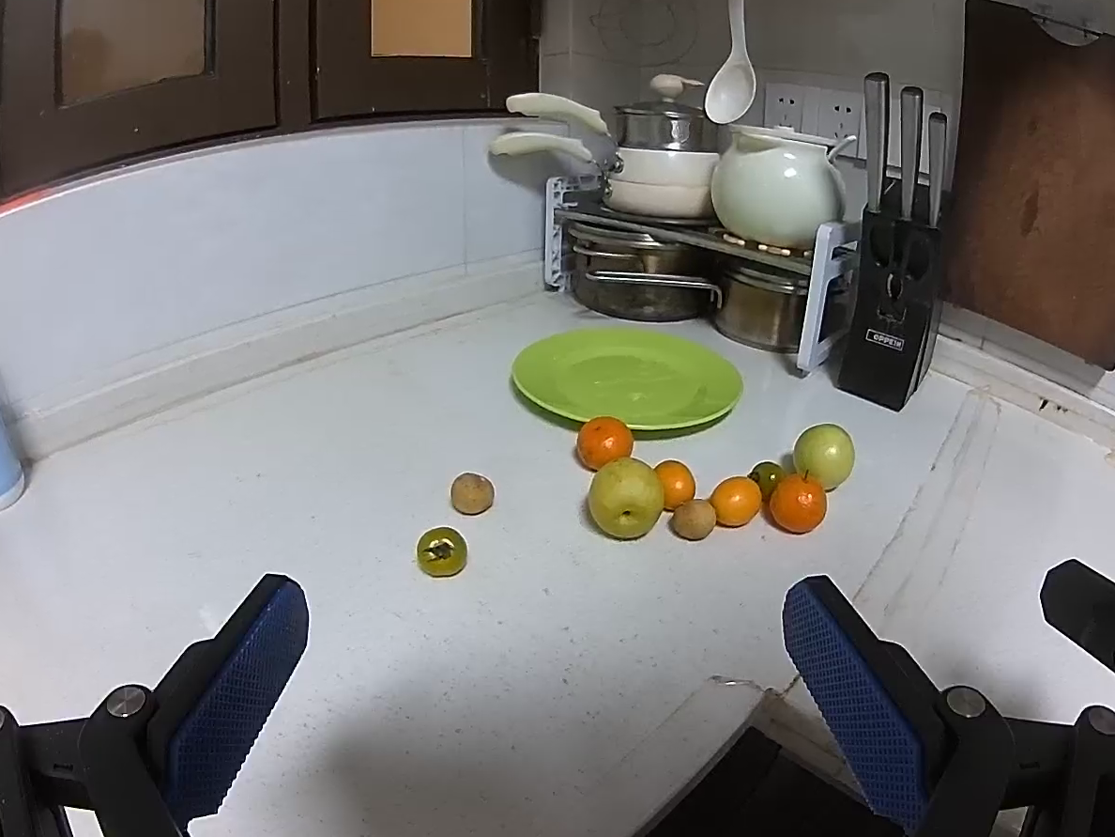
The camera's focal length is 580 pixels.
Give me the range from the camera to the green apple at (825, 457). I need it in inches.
15.3 inches.
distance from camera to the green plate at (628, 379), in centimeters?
57.1 centimeters.
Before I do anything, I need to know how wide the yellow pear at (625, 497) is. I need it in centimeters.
4.9 centimeters.
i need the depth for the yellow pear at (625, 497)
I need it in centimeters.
34.8 centimeters.
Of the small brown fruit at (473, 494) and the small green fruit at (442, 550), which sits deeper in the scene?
The small brown fruit.
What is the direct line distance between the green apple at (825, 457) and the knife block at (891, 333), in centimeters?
21.9 centimeters.
